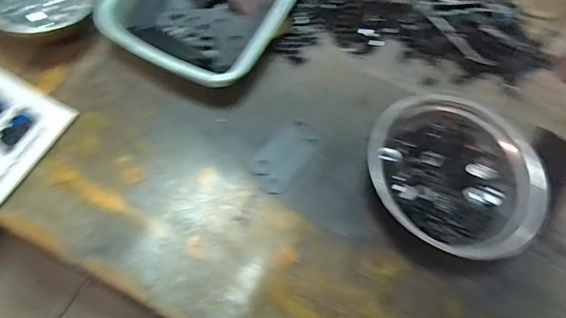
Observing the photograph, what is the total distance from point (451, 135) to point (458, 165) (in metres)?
0.047

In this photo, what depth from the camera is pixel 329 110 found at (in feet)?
2.025

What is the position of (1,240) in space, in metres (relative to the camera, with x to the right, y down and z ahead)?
(-0.801, 0.231, 1.010)

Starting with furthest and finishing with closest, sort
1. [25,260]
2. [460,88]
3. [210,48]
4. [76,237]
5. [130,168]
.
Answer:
[25,260] > [460,88] > [210,48] > [130,168] > [76,237]

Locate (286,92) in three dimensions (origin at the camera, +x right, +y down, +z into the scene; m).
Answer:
(0.003, -0.105, 0.614)

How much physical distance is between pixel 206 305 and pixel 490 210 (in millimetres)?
406

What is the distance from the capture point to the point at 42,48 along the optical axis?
0.545 m

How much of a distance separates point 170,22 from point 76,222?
0.332 metres

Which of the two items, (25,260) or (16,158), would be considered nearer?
(16,158)

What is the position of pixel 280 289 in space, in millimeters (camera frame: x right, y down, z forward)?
(-5, 166, 484)

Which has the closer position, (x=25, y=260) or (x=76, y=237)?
(x=76, y=237)

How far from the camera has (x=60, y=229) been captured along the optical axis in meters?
0.472

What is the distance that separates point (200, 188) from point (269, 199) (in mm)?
96

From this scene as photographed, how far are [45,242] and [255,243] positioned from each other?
0.889 ft

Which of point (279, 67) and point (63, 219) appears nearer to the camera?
point (63, 219)

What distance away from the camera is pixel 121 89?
1.812ft

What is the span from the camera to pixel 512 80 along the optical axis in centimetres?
67.4

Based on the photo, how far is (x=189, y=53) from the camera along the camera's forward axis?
57.7 cm

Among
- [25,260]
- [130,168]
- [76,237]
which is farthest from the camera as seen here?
[25,260]

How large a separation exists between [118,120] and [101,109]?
0.104 feet

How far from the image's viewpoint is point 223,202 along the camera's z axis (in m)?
0.516

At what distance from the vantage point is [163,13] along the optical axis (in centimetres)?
59.4

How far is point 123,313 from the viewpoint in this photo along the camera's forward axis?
1058 millimetres
